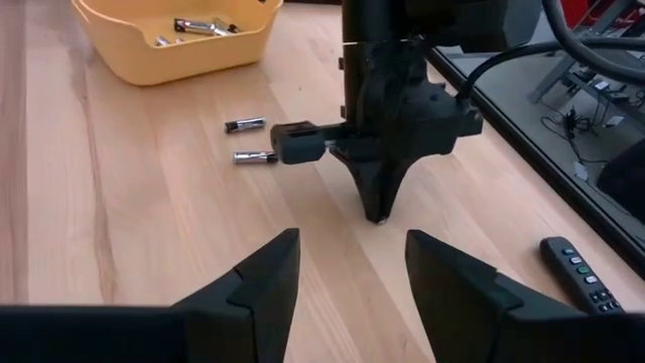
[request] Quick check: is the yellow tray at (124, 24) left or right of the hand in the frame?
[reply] left
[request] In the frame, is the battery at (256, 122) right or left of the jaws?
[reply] left
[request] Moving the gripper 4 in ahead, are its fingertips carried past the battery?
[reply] no
